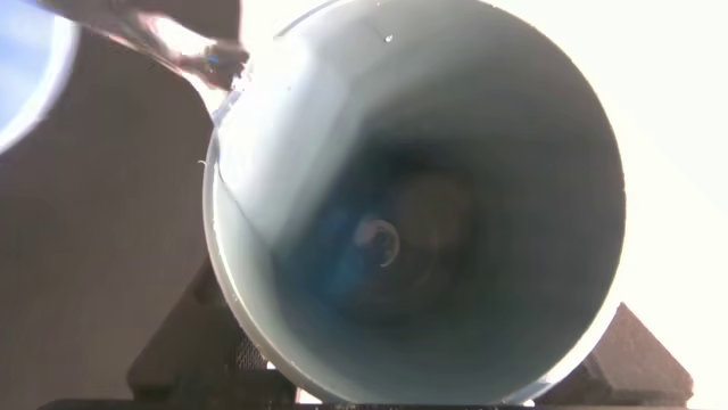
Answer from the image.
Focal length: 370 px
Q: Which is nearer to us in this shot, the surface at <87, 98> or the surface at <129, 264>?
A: The surface at <87, 98>
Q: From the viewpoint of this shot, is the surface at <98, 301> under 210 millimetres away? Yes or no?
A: No
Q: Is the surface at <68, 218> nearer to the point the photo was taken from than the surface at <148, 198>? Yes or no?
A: Yes
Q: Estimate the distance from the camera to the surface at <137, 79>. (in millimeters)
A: 245 millimetres
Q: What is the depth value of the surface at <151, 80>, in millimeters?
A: 256 millimetres
